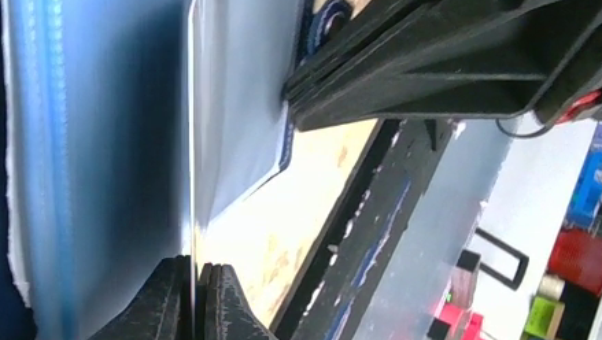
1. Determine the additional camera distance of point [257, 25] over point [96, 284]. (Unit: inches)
approx. 2.0 in
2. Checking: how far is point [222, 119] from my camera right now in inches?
approx. 6.6 in
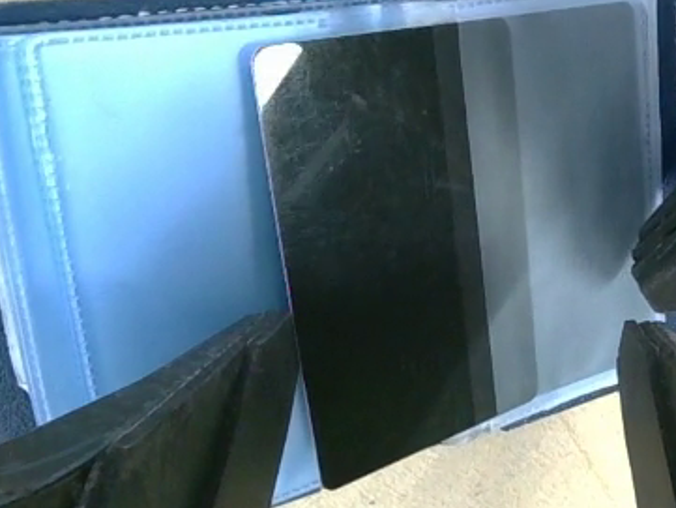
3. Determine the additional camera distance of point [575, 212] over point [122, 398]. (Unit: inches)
approx. 2.7 in
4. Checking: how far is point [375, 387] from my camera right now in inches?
approx. 6.5 in
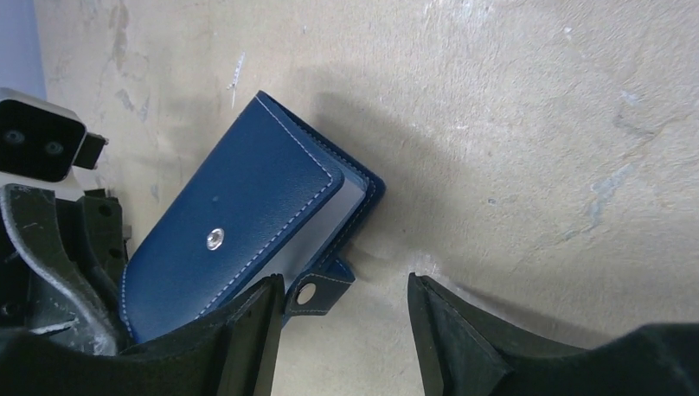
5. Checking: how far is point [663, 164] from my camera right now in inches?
approx. 4.2 in
